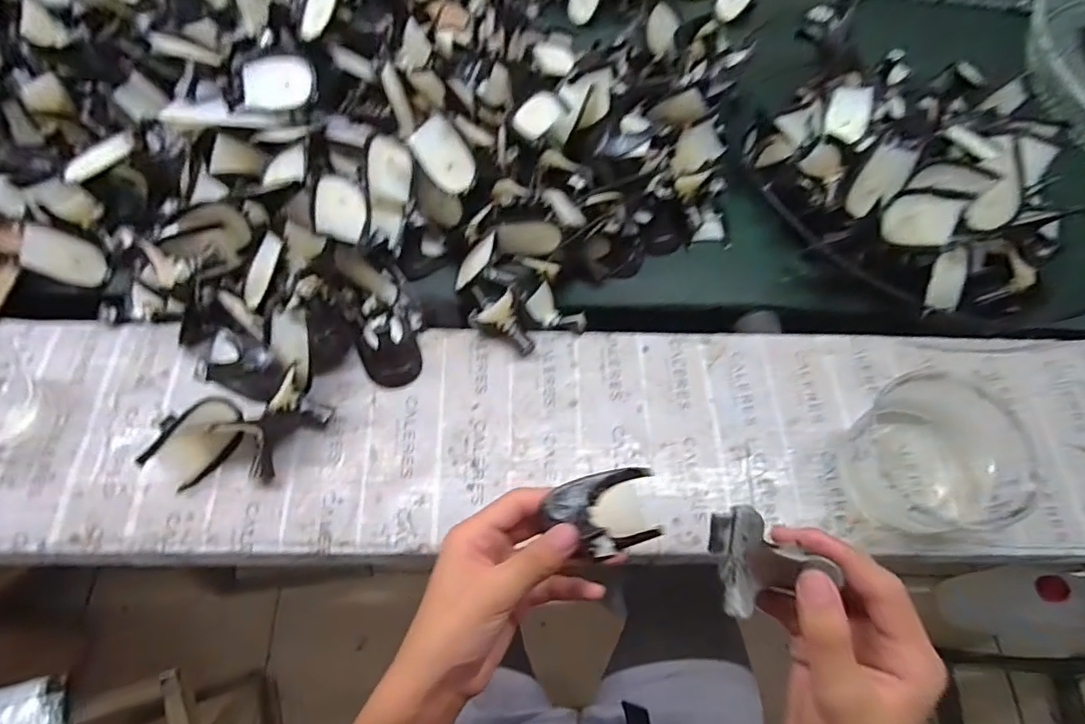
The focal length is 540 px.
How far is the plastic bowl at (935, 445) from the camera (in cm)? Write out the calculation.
Endpoints: (835, 453), (1034, 453)
Physical size ≈ 14.9 cm
Apparent size = 1034 − 835 = 199 px
Distance from the camera = focal length × physical size ÷ apparent size = 540 × 14.9 ÷ 199 = 40.4 cm
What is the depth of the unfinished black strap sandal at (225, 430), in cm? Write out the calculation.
Endpoints: (138, 467), (330, 409)
Physical size ≈ 15.1 cm
Apparent size = √((330 − 138)² + (467 − 409)²) = 201 px
Distance from the camera = focal length × physical size ÷ apparent size = 540 × 15.1 ÷ 201 = 40.6 cm
